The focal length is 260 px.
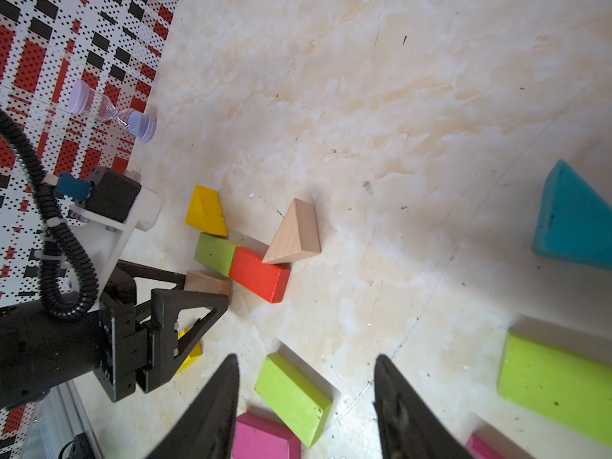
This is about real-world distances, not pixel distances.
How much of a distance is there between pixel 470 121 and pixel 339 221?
10.9 cm

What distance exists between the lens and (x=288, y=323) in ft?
0.735

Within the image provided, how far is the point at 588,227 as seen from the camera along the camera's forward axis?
11.4 cm

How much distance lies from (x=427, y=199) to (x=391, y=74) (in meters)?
0.101

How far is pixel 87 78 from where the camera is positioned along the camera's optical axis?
1.425 feet

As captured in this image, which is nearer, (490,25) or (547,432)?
(547,432)

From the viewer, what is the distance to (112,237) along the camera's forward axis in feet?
0.584

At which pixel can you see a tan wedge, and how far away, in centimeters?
(296, 235), 19.6 centimeters

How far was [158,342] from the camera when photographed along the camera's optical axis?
0.187 meters

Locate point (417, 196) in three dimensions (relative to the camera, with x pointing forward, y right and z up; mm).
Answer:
(182, 78, 22)

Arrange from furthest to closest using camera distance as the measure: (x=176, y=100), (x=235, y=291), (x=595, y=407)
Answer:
1. (x=176, y=100)
2. (x=235, y=291)
3. (x=595, y=407)

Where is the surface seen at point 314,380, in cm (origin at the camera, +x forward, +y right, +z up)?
(20.4, 0.7, -11.0)

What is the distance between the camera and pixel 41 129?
1.342ft

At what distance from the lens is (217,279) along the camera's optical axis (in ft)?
0.867

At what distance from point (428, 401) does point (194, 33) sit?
50.6cm

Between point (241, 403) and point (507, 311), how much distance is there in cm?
22.3

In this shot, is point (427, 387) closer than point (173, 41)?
Yes

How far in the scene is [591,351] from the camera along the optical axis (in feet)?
0.422

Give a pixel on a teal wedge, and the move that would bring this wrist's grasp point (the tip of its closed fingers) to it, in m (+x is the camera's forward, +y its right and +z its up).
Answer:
(588, 235), offset (0.018, 0.124, 0.047)
